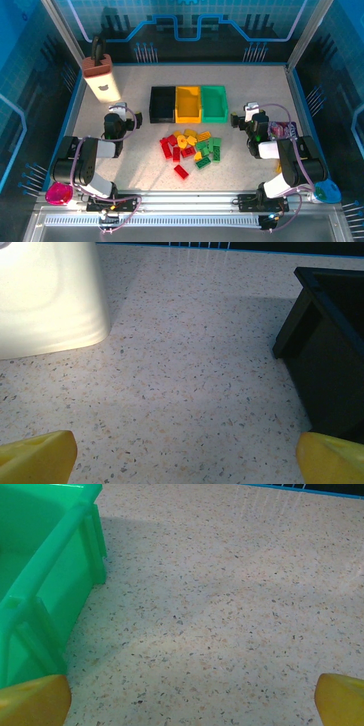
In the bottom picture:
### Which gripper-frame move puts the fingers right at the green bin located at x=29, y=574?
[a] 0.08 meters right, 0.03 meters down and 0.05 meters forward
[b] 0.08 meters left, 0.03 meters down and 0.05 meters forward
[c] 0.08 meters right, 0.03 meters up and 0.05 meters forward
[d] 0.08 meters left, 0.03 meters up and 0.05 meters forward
[d] 0.08 meters left, 0.03 meters up and 0.05 meters forward

